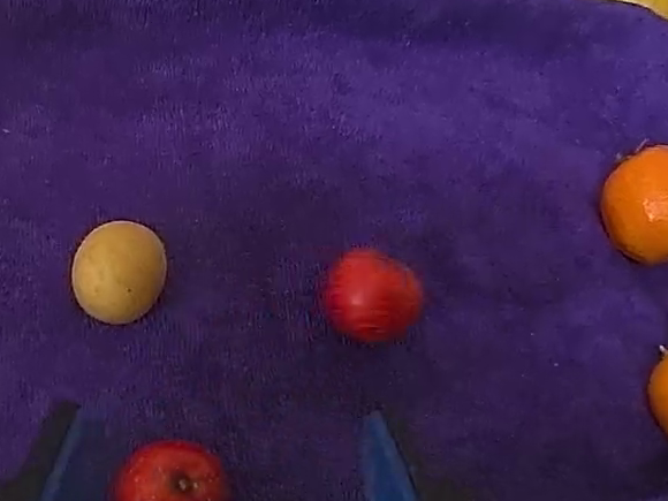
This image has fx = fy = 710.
If you reflected this image in a mirror held along its bottom edge, would the reflection show the yellow-green fruit at 118,272 to the right or left of the large orange at 659,205?
Answer: left
If the column index for the small red fruit at 173,491 were accidentally copied from the large orange at 659,205, would it be too small or too large, with columns numbered left to right?
Answer: too large
Counting pixel rows from the top of the image, which of the small red fruit at 173,491 or the large orange at 659,205 has the lower row index?
Answer: the large orange
